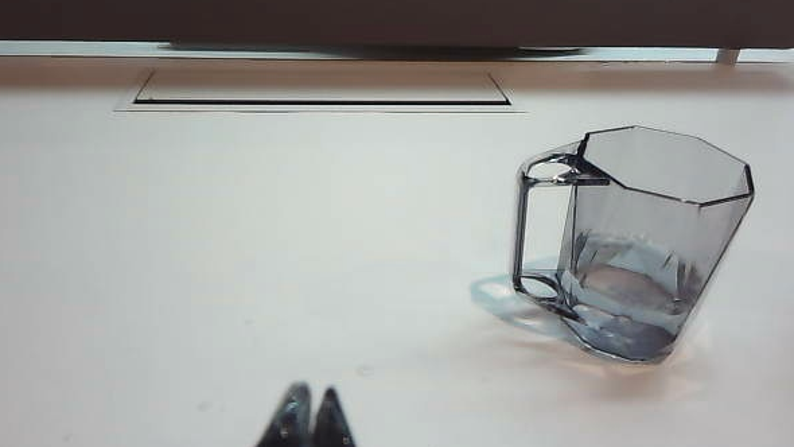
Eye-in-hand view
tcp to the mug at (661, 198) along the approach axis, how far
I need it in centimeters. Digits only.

16.3

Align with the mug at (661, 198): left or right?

right

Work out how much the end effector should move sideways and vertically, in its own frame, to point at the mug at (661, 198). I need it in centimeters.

13.2 right, 6.2 down

